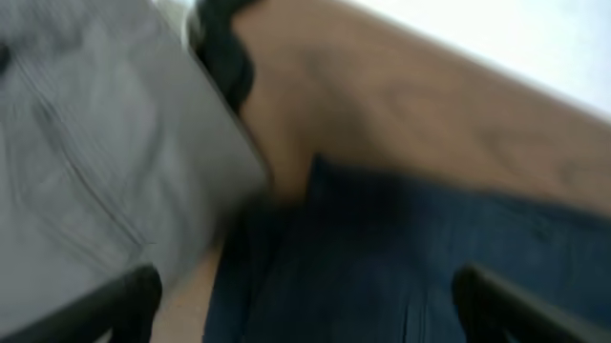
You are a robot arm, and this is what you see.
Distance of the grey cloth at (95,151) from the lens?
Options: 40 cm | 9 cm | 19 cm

19 cm

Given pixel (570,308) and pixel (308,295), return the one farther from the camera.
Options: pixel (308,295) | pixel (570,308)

pixel (570,308)

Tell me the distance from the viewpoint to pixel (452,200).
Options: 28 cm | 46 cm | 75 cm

28 cm

